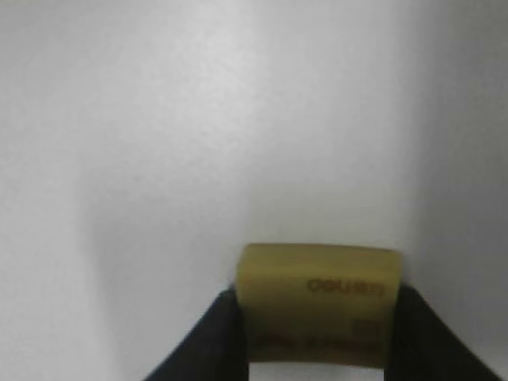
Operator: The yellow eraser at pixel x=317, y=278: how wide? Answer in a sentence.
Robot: In reality, the yellow eraser at pixel x=317, y=278 is 3.0 centimeters wide.
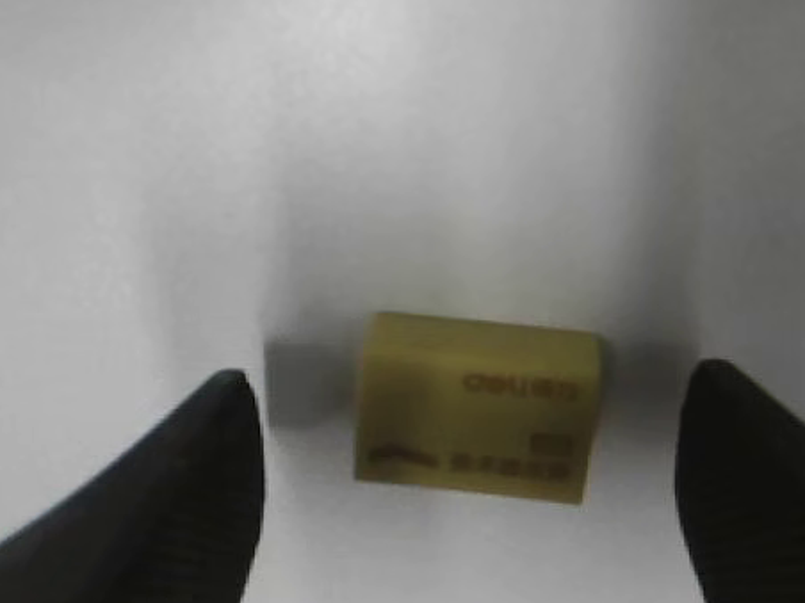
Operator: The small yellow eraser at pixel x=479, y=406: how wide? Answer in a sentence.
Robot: In reality, the small yellow eraser at pixel x=479, y=406 is 3.2 centimeters wide.
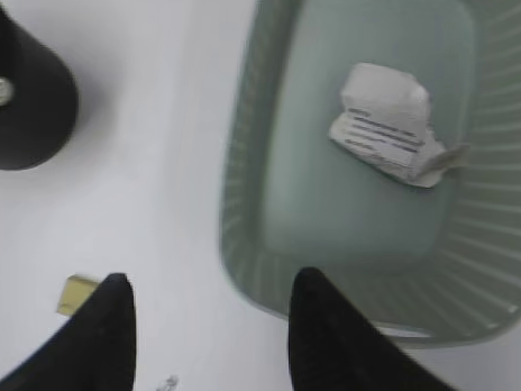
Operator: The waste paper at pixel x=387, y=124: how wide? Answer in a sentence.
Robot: In reality, the waste paper at pixel x=387, y=124 is 5.0 centimeters wide.
